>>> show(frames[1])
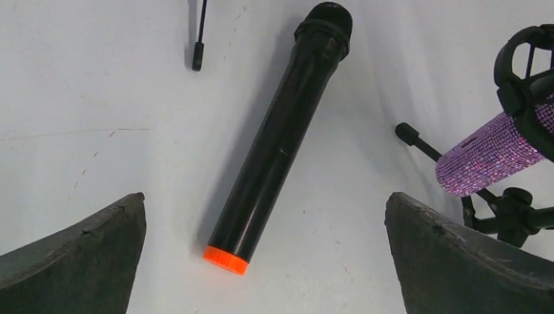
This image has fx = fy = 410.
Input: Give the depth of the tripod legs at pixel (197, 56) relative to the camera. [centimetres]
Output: 33.6
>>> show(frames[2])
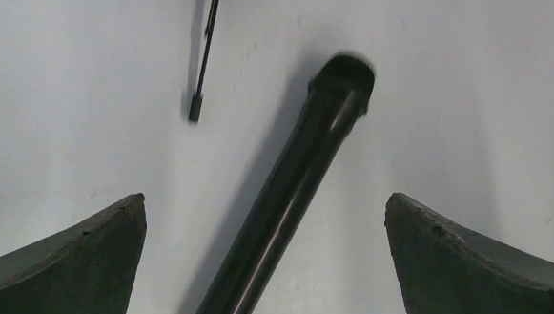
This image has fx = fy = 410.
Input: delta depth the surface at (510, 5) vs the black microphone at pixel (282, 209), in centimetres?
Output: 14.3
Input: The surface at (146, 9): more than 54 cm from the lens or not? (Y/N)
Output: N
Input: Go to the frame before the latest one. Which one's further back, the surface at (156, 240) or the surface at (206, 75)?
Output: surface at (206, 75)
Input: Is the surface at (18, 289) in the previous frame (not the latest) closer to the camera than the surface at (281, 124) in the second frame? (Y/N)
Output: Y
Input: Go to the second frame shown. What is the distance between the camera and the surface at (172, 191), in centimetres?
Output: 29.5
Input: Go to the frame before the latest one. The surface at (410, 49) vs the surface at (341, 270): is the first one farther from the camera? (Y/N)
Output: Y
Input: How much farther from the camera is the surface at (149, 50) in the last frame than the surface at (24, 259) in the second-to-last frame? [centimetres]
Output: 21.9
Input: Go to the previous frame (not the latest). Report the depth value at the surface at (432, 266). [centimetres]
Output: 10.8
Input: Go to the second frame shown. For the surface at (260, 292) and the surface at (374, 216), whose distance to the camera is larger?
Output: surface at (374, 216)
